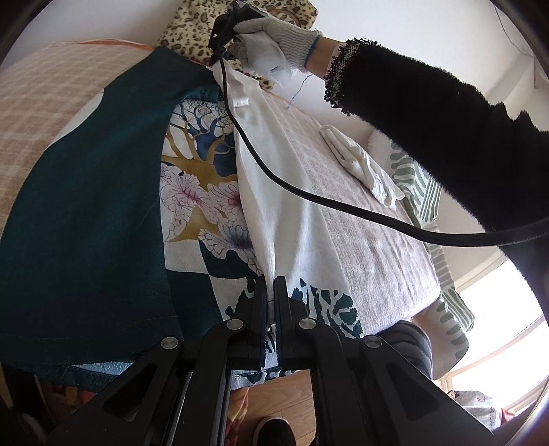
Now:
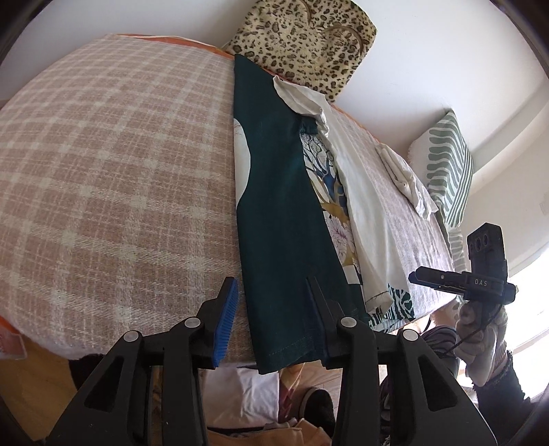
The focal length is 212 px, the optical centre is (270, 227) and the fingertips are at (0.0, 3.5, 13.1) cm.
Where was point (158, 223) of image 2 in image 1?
out of view
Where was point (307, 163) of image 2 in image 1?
[177, 121]
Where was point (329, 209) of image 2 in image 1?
[184, 165]
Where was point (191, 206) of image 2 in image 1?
[11, 165]
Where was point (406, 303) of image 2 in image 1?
[345, 314]
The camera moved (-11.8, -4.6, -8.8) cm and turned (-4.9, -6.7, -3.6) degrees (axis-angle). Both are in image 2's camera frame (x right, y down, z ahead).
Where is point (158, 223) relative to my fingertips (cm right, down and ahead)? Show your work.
Same point in image 1: out of view, so can't triangulate
Estimated depth ≈ 13.7 cm
Right of the camera ≈ -8.1 cm
Down from the camera ≈ -0.3 cm
From the fingertips = (right, down, depth) - fingertips = (-8.1, -0.3, 13.7) - (0.0, 3.5, 13.1) = (-8.1, -3.8, 0.6) cm
Would closing now pinch that exact spot? no
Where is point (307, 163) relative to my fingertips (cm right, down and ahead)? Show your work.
Same point in image 1: (177, 121)
Lens distortion: too large to triangulate
Estimated depth ≈ 27.6 cm
Right of the camera ≈ 5.1 cm
Down from the camera ≈ -8.8 cm
From the fingertips = (right, down, depth) - fingertips = (5.1, -8.8, 27.6) - (0.0, 3.5, 13.1) = (5.1, -12.3, 14.5) cm
Would closing now pinch that exact spot? no
